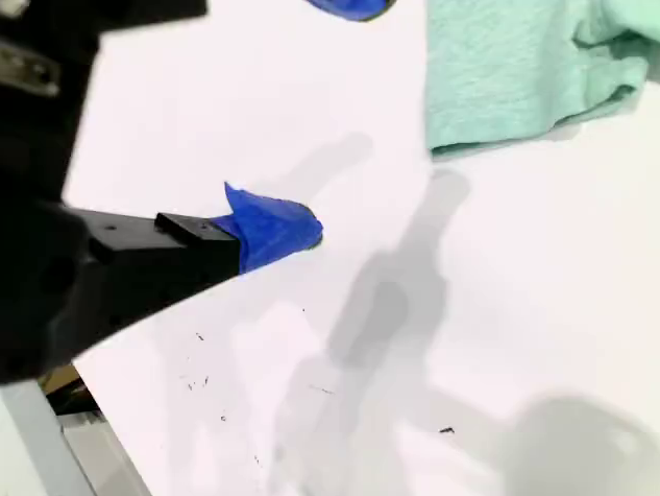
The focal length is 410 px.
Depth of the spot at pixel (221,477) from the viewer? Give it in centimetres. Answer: 19.3 centimetres.
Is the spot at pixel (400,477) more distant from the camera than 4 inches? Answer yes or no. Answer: Yes.
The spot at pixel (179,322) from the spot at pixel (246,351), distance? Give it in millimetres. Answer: 55 millimetres.
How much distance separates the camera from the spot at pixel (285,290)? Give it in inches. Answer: 7.3 inches.
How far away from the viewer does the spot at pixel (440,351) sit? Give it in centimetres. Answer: 13.8 centimetres.
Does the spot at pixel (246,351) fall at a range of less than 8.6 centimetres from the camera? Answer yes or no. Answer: No.
